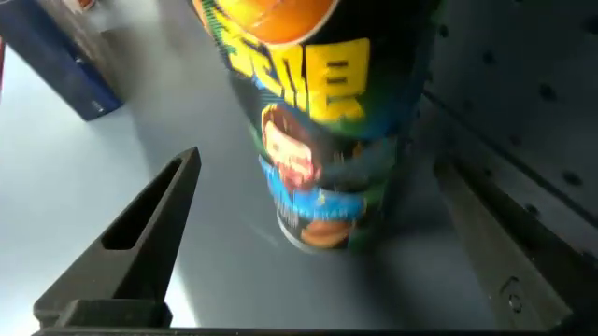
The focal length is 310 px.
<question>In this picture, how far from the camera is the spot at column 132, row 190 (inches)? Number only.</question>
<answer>9.3</answer>
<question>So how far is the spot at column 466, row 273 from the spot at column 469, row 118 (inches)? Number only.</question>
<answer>3.3</answer>
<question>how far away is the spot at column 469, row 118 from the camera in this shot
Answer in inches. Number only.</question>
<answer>5.8</answer>
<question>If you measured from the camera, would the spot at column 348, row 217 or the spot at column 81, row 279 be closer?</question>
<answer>spot at column 81, row 279</answer>
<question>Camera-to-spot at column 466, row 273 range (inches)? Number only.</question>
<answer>6.5</answer>
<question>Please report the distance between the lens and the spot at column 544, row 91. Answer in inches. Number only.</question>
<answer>4.3</answer>
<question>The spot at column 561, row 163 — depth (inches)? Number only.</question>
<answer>4.6</answer>
